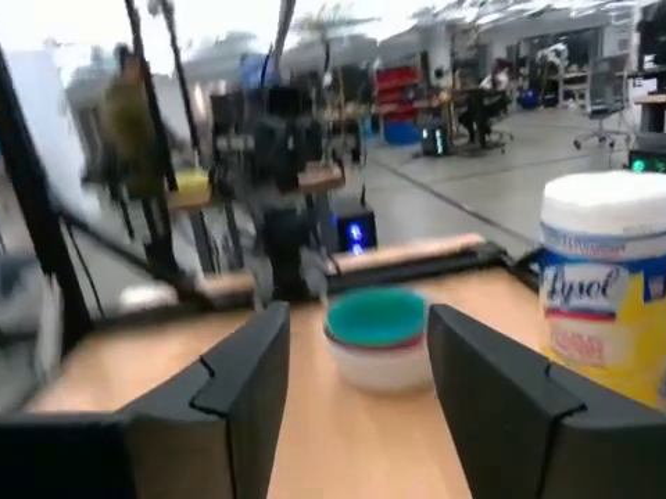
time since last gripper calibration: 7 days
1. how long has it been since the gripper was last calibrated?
it's been 7 days since the last calibration.
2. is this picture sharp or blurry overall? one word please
blurry
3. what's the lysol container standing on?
it's standing on a light wood-coloured tabletop.
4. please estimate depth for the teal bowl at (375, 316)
~55.7 centimetres
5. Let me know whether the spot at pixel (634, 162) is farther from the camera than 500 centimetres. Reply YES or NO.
NO
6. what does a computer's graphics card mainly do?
it mainly renders the images and video that get shown on the screen.
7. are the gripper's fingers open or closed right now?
open, with a gap between them
